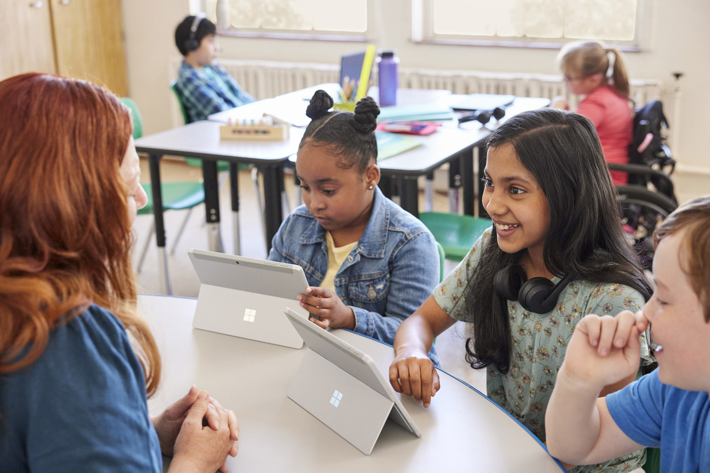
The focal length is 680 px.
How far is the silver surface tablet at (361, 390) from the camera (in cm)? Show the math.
Opposite edges: (285, 310), (419, 437)
Actual size ≈ 25.2 cm
Size in the image = √((419 - 285)² + (437 - 310)²) = 185 px
Depth = focal length × actual size / size in the image = 680 × 25.2 / 185 = 92.6 cm
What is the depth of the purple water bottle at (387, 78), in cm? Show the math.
Opposite edges: (389, 50), (385, 106)
Actual size ≈ 25.1 cm
Size in the image = √((389 - 385)² + (106 - 50)²) = 56 px
Depth = focal length × actual size / size in the image = 680 × 25.1 / 56 = 304.8 cm
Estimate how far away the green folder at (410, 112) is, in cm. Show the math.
Opposite edges: (379, 114), (453, 111)
Actual size ≈ 30.9 cm
Size in the image = √((453 - 379)² + (114 - 111)²) = 74 px
Depth = focal length × actual size / size in the image = 680 × 30.9 / 74 = 283.9 cm
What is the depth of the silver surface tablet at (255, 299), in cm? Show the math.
Opposite edges: (198, 294), (308, 312)
Actual size ≈ 19.6 cm
Size in the image = √((308 - 198)² + (312 - 294)²) = 111 px
Depth = focal length × actual size / size in the image = 680 × 19.6 / 111 = 120.1 cm
